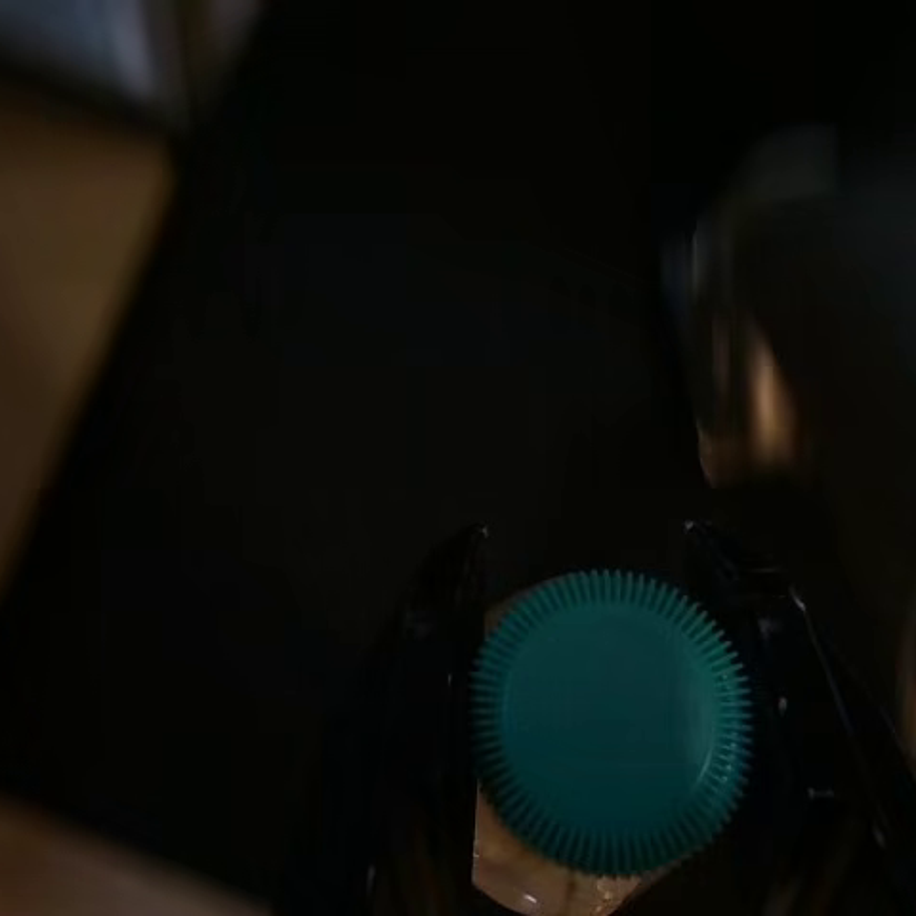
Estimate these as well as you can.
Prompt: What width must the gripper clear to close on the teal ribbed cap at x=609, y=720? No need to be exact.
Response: I'd say 3 cm.

